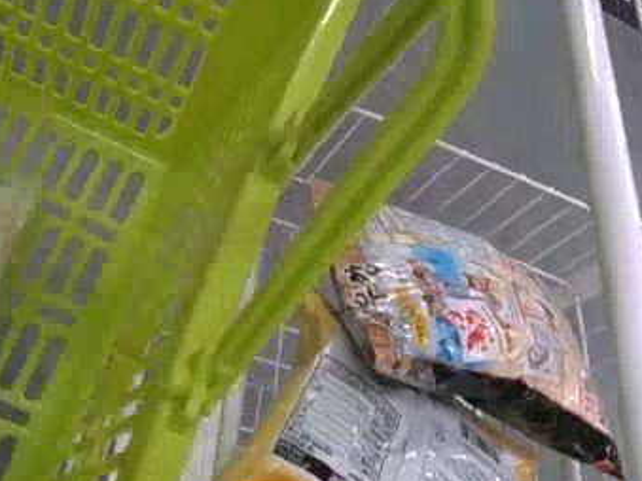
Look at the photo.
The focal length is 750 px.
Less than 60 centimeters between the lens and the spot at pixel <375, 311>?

Yes

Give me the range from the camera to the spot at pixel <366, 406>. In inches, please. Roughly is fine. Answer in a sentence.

In camera coordinates, the spot at pixel <366, 406> has a depth of 16 inches.

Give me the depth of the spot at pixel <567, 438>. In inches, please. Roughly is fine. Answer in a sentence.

The range from the camera to the spot at pixel <567, 438> is 17 inches.

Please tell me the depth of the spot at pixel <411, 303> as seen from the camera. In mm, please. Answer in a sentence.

Seen from the camera, the spot at pixel <411, 303> lies at a depth of 399 millimeters.

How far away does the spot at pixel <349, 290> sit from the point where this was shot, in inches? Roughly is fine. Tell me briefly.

The depth of the spot at pixel <349, 290> is 16 inches.

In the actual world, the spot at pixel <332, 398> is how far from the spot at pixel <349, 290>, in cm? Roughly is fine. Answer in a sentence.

The straight-line distance between the spot at pixel <332, 398> and the spot at pixel <349, 290> is 6 centimeters.

